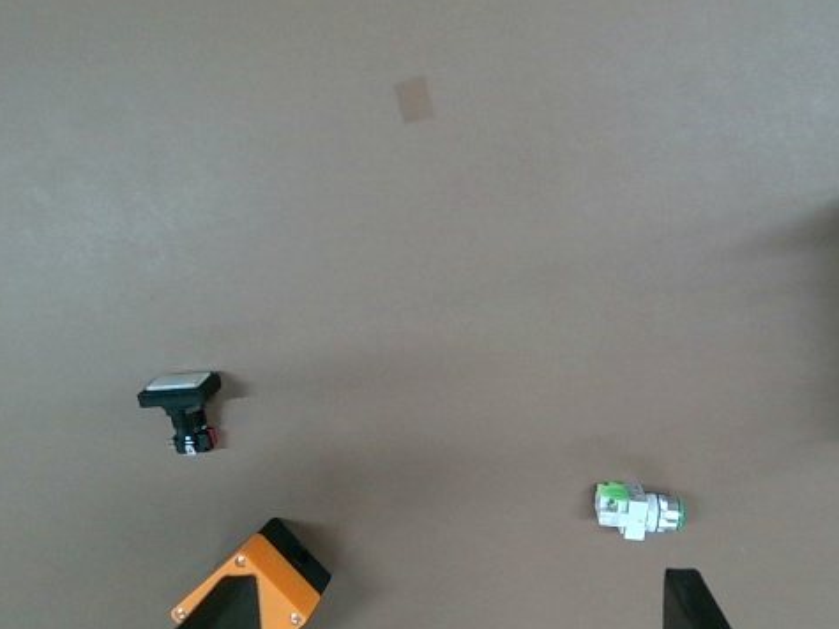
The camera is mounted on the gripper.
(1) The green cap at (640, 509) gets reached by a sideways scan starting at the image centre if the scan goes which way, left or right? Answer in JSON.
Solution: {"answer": "right"}
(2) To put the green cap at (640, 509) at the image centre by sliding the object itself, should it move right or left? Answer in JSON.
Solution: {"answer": "left"}
